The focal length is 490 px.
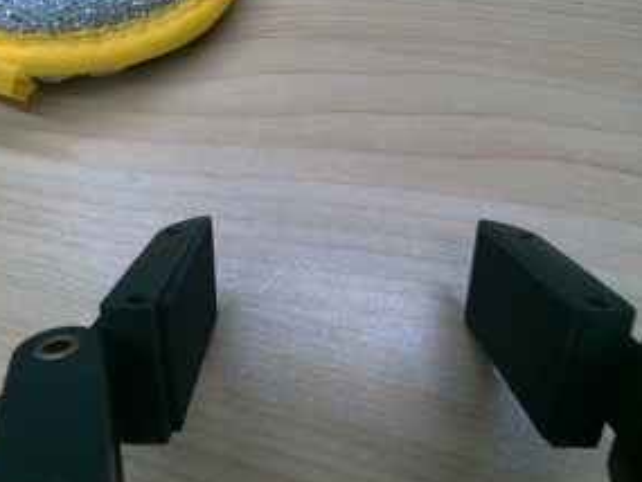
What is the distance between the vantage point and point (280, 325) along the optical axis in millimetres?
111

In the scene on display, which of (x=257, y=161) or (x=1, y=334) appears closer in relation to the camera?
(x=1, y=334)

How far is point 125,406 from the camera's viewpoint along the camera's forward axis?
6.8 centimetres

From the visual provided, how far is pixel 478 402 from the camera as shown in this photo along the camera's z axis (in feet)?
0.345

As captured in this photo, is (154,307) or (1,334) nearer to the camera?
(154,307)

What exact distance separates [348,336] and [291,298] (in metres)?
0.016

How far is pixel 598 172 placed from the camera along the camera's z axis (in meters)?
0.135

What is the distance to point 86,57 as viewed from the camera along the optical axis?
12.3 cm

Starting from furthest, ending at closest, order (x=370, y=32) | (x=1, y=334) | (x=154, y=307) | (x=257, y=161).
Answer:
1. (x=370, y=32)
2. (x=257, y=161)
3. (x=1, y=334)
4. (x=154, y=307)

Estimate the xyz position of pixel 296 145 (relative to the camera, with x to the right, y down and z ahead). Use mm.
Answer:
(-7, -26, 135)

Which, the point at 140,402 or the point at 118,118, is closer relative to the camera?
the point at 140,402

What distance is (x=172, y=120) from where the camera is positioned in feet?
0.450

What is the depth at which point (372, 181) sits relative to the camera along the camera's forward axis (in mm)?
131

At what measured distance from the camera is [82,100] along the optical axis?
13.9 centimetres

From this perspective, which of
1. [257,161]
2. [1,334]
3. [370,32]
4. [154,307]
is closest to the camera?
[154,307]

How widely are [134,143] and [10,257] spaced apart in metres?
0.043

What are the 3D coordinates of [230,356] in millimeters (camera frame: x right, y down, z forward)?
(-20, 25, 107)

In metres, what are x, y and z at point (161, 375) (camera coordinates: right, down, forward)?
(-0.022, 0.018, 0.067)

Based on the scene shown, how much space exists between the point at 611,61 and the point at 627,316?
122 millimetres

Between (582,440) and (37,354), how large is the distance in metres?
0.076

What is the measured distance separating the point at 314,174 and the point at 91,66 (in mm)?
65

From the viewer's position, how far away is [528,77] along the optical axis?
5.95 inches

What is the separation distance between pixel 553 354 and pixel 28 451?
0.219 ft
